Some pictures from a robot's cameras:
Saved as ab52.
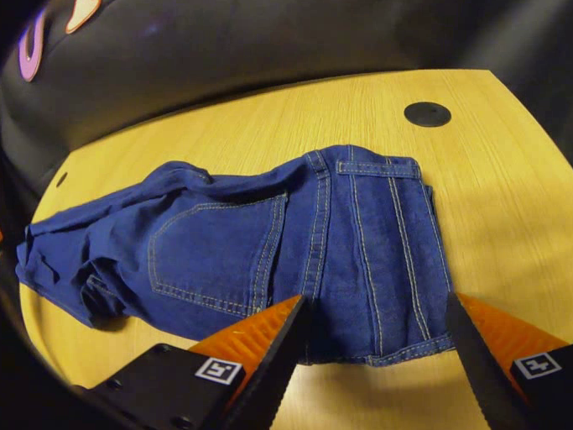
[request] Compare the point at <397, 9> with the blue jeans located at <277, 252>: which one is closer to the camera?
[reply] blue jeans located at <277, 252>
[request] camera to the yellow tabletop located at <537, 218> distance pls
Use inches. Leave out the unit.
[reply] 6.3
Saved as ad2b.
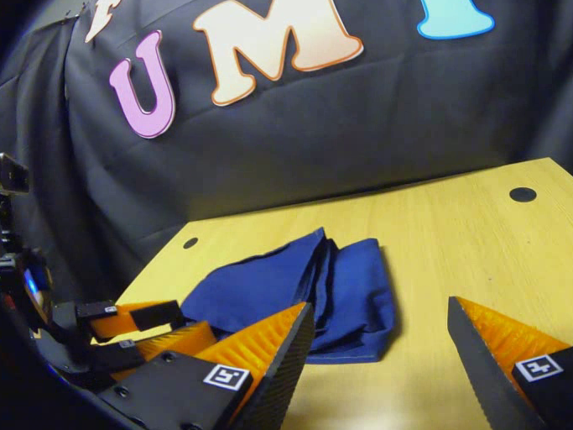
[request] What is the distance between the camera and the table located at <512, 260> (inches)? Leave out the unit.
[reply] 11.6
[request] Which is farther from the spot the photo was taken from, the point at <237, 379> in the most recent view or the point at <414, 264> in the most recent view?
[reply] point at <414, 264> in the most recent view
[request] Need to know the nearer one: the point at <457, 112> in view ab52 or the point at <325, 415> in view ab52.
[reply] point at <325, 415> in view ab52
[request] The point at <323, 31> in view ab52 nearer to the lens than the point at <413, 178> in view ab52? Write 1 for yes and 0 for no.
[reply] 0
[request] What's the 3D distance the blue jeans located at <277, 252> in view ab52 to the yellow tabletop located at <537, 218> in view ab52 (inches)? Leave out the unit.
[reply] 8.5
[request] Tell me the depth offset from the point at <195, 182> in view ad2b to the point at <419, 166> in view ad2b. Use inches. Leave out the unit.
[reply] -7.7
